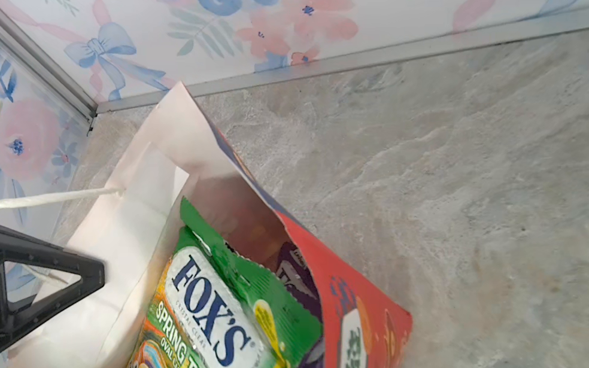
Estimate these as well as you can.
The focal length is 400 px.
**For this image, is the camera closer to the point at 463,237 or not, when compared with the point at 183,110?**
No.

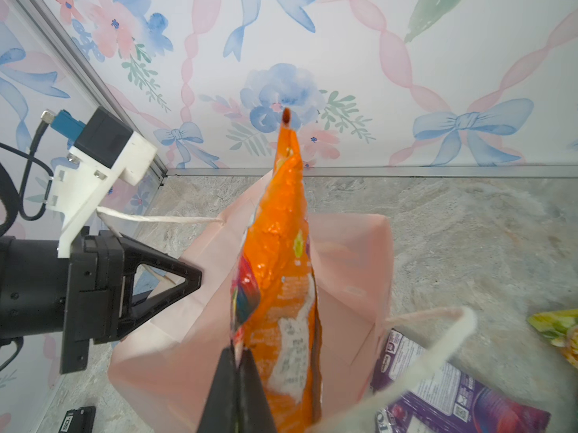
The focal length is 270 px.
**For this image, is the camera closer to the point at 14,240 or not, when compared with the point at 272,400?**
No.

